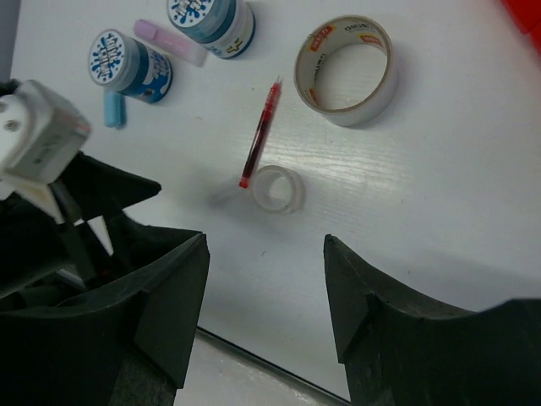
Input: Along the viewing direction, how far away is the silvery tape roll at 347,30?
Output: about 29.0 cm
Input: Measure the width of the silvery tape roll at 347,30 from the image.
Output: about 8.4 cm
